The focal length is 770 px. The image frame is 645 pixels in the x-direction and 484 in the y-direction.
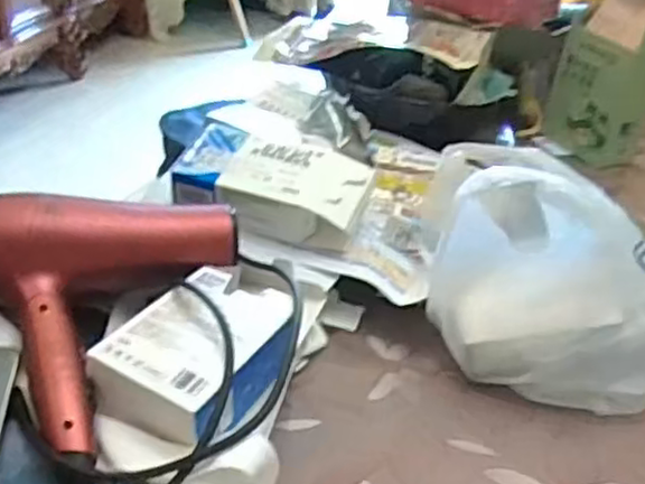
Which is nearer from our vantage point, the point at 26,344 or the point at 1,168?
the point at 26,344

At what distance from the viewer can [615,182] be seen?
0.958 meters

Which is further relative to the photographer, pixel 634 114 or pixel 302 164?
pixel 634 114

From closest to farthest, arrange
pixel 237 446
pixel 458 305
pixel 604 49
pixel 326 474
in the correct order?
pixel 237 446 < pixel 326 474 < pixel 458 305 < pixel 604 49

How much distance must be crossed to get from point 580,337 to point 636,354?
0.184 ft

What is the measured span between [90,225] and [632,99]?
2.234 ft

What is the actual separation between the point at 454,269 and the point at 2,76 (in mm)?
1916

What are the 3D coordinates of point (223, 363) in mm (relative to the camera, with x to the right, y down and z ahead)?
(-65, 79, 498)

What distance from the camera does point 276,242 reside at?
66.3 cm

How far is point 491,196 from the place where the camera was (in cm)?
52.3

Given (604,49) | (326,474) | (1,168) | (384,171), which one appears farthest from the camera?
(1,168)

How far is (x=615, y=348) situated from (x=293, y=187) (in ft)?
0.930

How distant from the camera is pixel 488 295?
56.3cm

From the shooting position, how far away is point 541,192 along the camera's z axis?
52.1cm

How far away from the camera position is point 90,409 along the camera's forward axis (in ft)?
1.627

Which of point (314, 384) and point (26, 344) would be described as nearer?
point (26, 344)

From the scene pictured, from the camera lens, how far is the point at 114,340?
51.3cm

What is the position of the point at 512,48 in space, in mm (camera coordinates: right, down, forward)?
(289, -295, 1190)

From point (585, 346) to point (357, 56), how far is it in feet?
1.542

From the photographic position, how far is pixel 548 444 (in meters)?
0.556

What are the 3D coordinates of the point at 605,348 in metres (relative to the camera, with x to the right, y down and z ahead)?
(0.205, 0.078, 0.564)

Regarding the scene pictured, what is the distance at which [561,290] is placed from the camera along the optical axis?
54.3 centimetres

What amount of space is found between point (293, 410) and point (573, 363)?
205 mm
